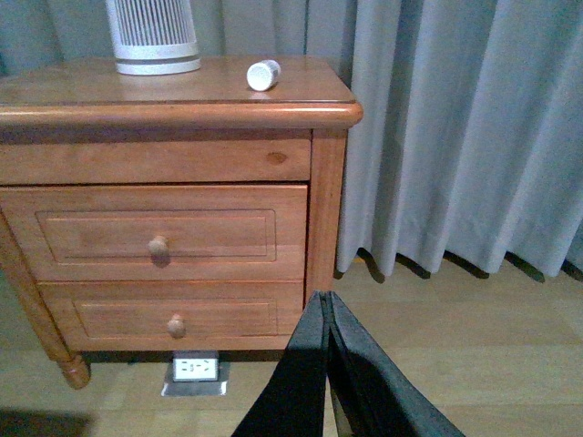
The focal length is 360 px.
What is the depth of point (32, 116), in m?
0.373
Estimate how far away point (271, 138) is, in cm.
40.5
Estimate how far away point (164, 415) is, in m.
0.622
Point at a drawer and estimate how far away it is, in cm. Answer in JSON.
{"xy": [228, 232], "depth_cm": 47.3}
